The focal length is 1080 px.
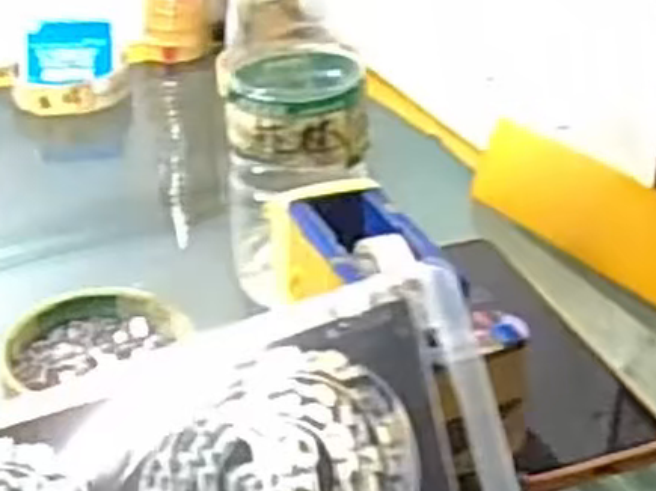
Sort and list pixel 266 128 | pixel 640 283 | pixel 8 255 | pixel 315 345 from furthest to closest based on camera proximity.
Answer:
pixel 8 255 > pixel 640 283 > pixel 266 128 > pixel 315 345

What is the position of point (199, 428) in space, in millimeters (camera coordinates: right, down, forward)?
(-36, 51, 307)

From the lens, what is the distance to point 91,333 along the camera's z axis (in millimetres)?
496

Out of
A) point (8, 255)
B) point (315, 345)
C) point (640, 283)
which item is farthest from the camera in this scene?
point (8, 255)

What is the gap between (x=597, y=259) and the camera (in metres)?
0.574

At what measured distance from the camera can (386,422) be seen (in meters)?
0.287

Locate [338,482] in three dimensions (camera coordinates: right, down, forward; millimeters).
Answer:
(3, 61, 285)

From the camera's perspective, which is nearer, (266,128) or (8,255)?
(266,128)

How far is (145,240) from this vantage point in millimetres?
910

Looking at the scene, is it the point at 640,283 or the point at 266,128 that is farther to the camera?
the point at 640,283

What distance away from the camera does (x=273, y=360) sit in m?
0.309

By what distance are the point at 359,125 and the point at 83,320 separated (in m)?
0.156

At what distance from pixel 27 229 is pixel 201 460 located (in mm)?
631

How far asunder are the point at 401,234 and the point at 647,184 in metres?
0.181

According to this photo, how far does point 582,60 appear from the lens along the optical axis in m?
0.577

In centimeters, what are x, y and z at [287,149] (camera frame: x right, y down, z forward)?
(-1.8, -4.3, 48.0)

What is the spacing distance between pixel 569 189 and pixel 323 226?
20.1 centimetres

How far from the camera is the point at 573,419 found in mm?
654

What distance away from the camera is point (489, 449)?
0.276 m

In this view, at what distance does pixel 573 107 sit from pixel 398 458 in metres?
0.360

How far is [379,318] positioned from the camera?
0.306 meters

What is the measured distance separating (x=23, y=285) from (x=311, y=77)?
47.0 cm
